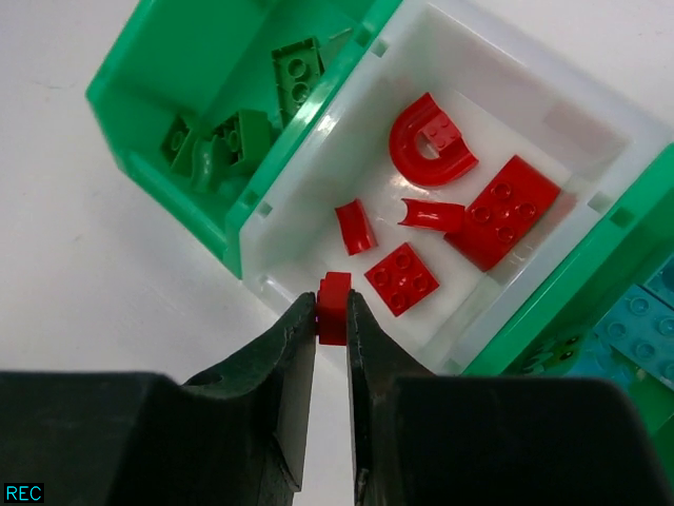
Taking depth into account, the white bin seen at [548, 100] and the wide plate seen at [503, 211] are 6.4 centimeters apart.
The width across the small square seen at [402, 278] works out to 3.2 centimeters.
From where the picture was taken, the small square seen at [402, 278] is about 23.8 centimeters away.
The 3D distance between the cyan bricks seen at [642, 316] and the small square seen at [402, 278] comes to 12.2 centimeters.
